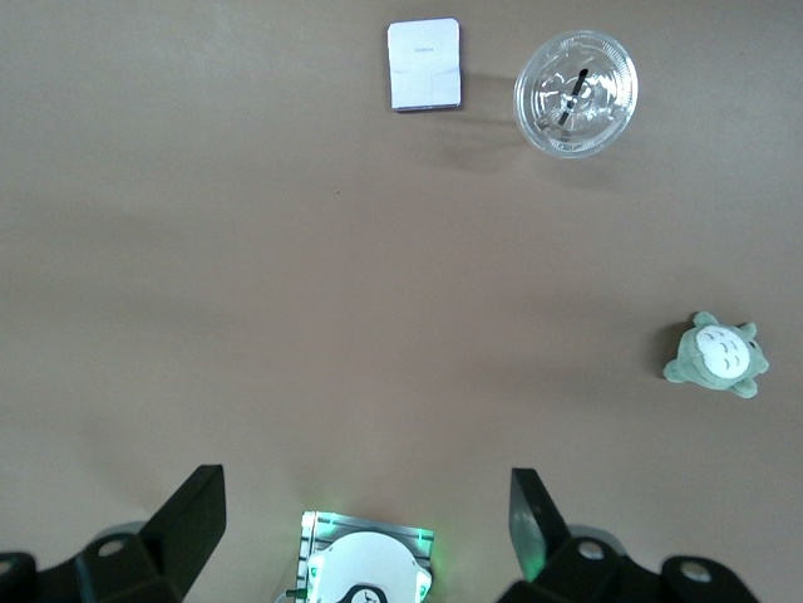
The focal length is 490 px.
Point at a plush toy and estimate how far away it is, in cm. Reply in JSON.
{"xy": [720, 357], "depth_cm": 54.1}
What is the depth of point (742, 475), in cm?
65.7
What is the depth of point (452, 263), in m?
0.592
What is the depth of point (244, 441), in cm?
68.9
